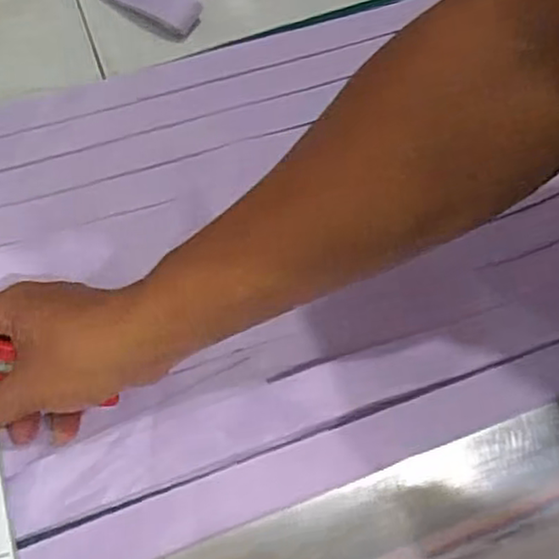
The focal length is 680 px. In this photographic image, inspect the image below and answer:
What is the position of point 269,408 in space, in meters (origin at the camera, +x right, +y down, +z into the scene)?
(-0.007, 0.072, 0.411)

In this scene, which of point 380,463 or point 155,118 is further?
point 155,118

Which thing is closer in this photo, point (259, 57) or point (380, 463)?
point (380, 463)

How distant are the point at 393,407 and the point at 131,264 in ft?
0.62

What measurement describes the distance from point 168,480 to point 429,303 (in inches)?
7.47

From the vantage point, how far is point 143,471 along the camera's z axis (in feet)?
1.32

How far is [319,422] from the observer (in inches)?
16.01

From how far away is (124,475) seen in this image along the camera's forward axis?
40.3cm

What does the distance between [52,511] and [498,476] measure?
0.816ft

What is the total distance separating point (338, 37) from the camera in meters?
0.53

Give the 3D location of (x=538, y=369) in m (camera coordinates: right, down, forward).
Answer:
(0.155, 0.050, 0.430)

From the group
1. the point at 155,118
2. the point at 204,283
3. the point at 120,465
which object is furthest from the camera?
the point at 155,118

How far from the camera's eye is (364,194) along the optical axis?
0.30m

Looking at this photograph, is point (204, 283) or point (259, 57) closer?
point (204, 283)

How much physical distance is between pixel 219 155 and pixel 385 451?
22.6 cm

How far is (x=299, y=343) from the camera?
43.0cm

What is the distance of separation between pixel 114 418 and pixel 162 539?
70 mm

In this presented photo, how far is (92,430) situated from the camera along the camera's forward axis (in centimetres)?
40.8

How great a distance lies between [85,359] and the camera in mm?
345

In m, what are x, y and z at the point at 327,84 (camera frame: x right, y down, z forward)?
(0.037, -0.153, 0.512)

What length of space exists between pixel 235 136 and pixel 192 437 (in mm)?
213

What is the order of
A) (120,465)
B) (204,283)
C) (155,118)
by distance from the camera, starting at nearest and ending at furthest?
(204,283), (120,465), (155,118)

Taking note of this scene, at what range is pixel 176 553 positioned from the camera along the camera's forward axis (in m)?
0.39
